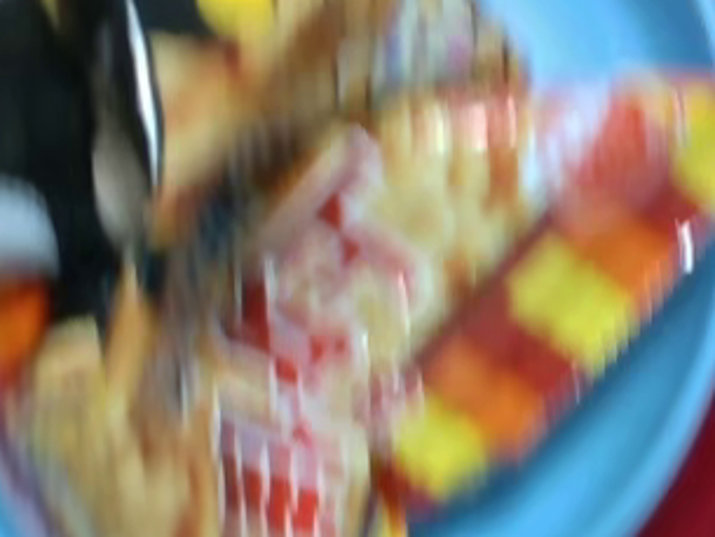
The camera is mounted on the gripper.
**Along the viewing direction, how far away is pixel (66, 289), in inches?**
8.6 inches

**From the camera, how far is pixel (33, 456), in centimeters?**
22.1 centimeters

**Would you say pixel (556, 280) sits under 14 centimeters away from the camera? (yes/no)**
no

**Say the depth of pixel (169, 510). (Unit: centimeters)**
21.2 centimeters

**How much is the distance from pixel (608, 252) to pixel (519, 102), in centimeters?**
2.8 centimeters

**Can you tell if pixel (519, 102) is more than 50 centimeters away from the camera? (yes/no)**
no

